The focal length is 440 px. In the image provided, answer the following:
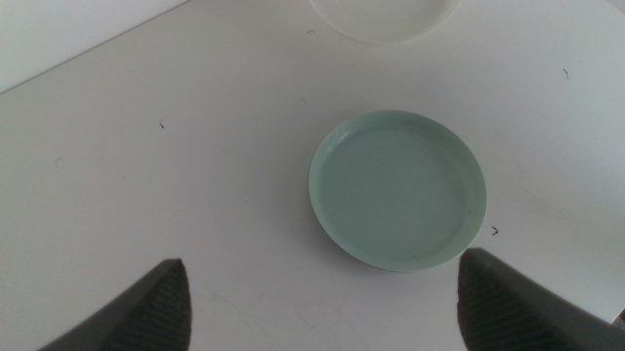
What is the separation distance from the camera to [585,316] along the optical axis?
0.082 m

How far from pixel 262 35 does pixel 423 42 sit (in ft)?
0.727

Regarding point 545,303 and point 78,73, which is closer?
point 545,303

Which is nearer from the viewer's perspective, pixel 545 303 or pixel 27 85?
pixel 545 303

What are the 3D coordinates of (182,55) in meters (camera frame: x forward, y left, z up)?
(0.581, 0.170, 0.158)

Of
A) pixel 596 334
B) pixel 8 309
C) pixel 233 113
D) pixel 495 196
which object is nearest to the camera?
pixel 596 334

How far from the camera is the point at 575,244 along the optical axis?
46.6 centimetres

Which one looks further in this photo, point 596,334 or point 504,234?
point 504,234

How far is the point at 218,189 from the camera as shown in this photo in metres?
0.482

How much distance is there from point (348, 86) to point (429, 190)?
0.177 metres

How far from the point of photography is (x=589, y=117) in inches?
21.52

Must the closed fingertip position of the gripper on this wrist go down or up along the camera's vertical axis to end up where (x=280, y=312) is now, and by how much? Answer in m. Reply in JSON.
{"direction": "down", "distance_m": 0.099}

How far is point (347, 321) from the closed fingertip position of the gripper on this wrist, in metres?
0.321

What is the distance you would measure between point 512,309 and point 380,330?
0.349 meters

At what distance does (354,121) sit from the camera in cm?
49.3

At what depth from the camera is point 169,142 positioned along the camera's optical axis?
508mm

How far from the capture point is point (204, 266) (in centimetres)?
44.0

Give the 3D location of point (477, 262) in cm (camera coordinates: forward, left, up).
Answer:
(10.7, -4.0, -2.1)

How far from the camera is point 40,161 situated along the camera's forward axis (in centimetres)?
48.9

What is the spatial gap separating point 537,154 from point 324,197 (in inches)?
10.24

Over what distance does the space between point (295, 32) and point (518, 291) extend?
56.8 cm

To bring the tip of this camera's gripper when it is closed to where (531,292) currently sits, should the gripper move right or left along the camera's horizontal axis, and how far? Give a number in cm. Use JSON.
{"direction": "right", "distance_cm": 4.1}

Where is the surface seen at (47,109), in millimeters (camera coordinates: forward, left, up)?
(523, 311, 78)

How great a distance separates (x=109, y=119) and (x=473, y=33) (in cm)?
49.0

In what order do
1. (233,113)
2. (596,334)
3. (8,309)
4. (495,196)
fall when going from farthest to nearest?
(233,113), (495,196), (8,309), (596,334)

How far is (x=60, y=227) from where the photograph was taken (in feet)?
1.489

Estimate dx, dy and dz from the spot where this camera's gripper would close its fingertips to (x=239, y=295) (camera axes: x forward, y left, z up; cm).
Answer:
(30.8, 7.4, -8.5)
